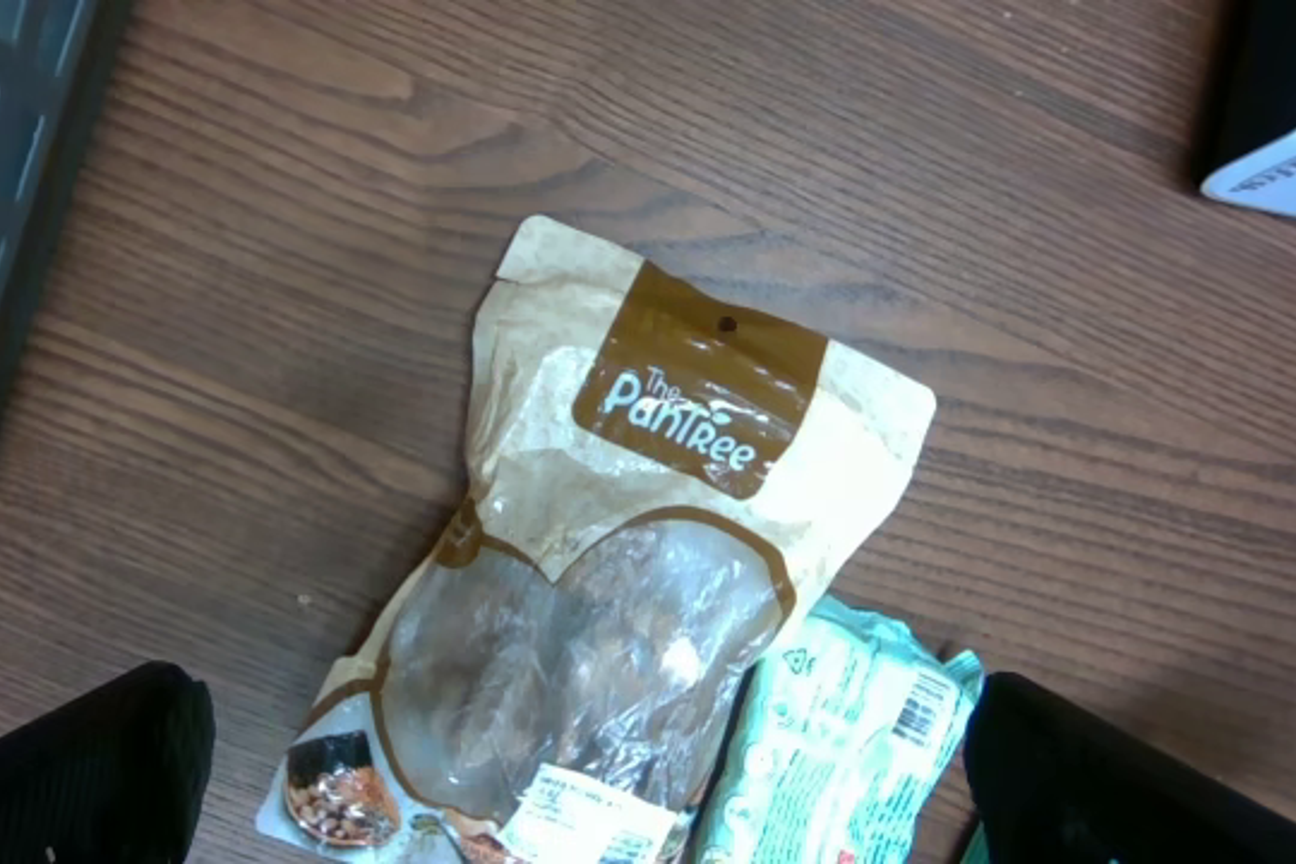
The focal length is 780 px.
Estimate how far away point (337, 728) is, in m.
0.253
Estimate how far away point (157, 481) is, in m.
0.268
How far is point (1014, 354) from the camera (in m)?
0.290
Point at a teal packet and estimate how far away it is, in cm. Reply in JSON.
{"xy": [841, 745], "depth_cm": 27.0}
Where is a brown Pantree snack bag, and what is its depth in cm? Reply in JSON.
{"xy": [625, 598], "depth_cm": 24.6}
